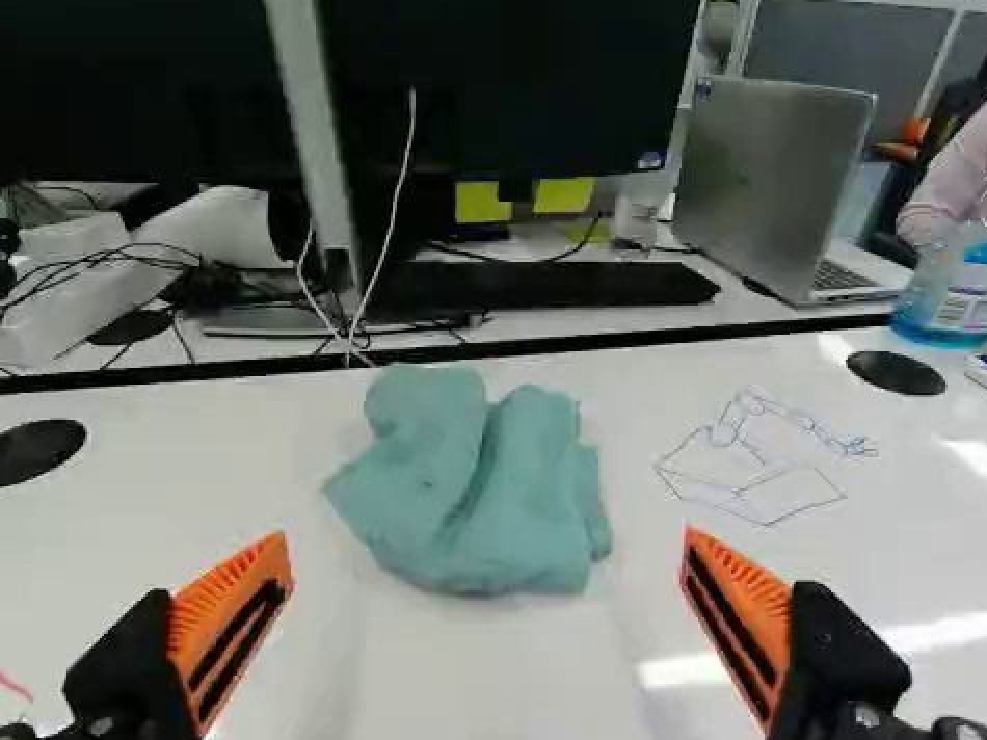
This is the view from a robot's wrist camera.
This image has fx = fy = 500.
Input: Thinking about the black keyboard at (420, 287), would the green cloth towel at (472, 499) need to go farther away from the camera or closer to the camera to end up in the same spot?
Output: farther
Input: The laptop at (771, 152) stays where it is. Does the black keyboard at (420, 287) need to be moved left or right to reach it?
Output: right
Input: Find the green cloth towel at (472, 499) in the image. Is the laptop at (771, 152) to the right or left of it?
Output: right
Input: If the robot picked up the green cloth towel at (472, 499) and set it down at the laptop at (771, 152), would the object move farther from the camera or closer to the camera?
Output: farther
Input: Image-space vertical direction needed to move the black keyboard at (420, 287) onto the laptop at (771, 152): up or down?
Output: up
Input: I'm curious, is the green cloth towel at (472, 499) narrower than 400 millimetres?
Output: Yes.
